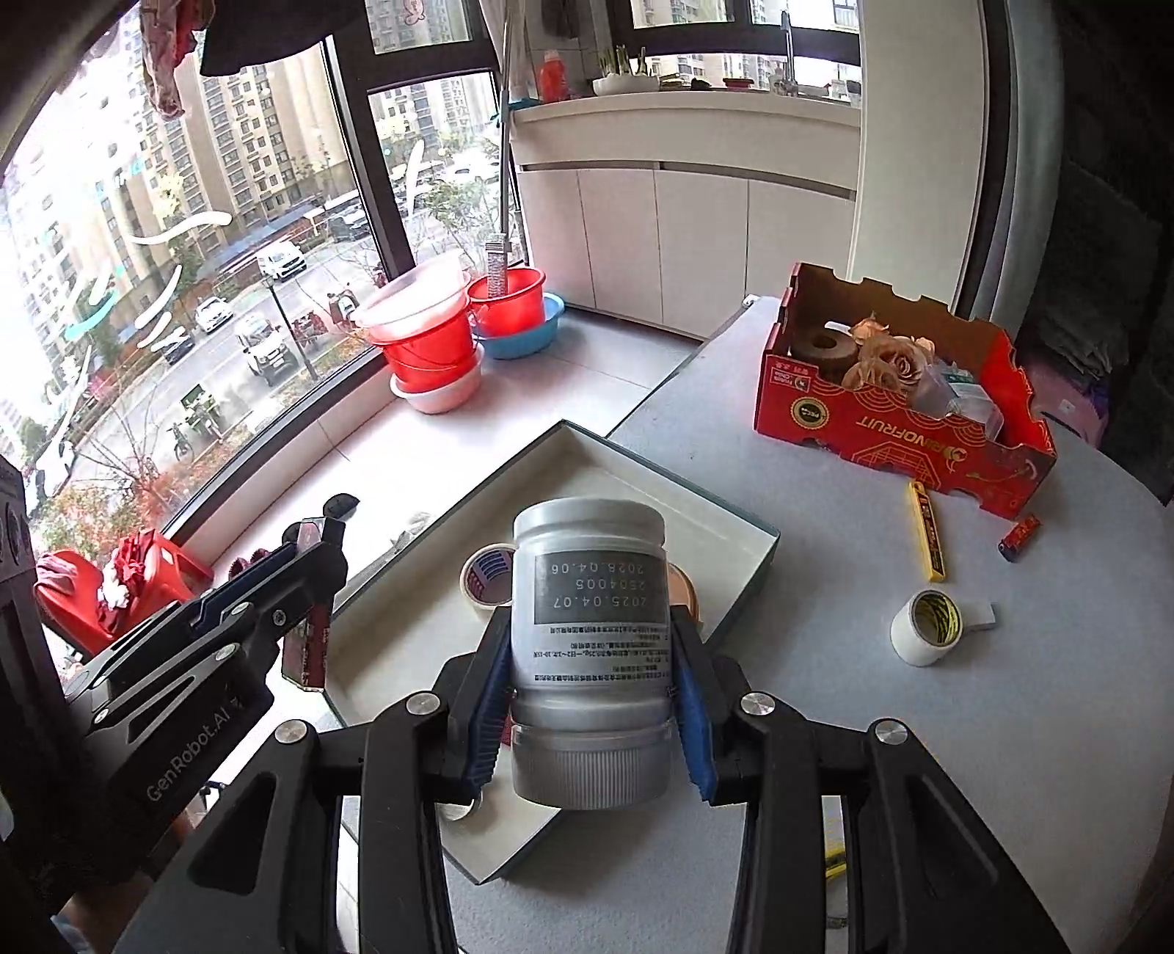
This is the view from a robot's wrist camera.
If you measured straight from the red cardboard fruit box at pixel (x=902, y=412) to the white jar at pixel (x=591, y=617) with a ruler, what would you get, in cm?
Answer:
Roughly 33.6 centimeters.
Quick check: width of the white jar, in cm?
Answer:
Roughly 3.6 centimeters.
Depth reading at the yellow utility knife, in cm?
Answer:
Roughly 29.4 centimeters.
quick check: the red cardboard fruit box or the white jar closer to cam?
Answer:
The white jar.
